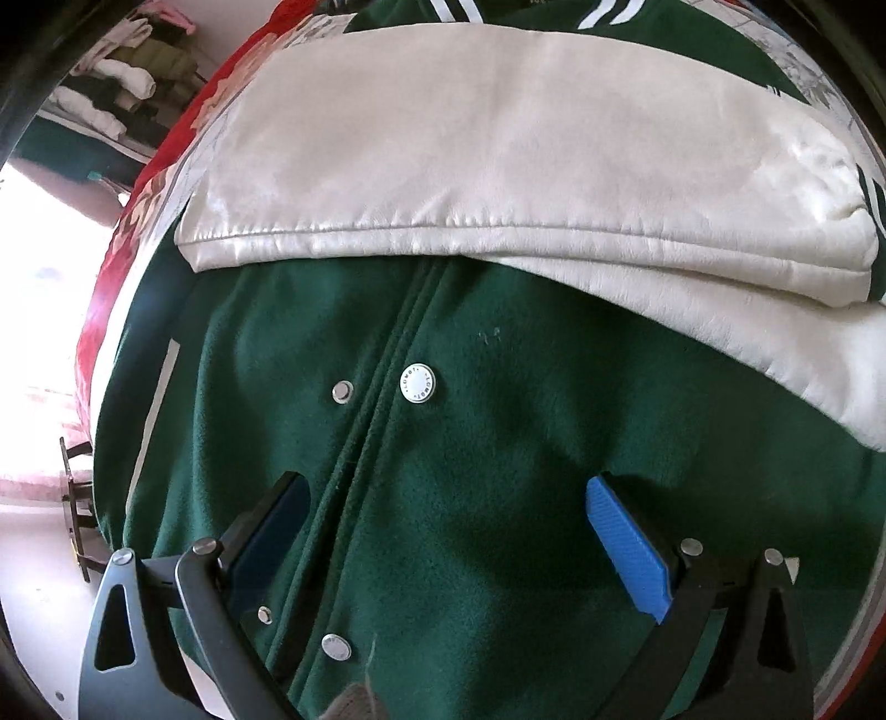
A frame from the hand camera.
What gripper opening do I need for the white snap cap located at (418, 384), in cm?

1.3 centimetres

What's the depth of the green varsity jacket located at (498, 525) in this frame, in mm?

100 millimetres

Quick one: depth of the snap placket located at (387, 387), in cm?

12.2 centimetres

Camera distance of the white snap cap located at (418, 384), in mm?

119 millimetres

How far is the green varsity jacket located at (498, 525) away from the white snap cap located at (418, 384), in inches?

2.2 inches

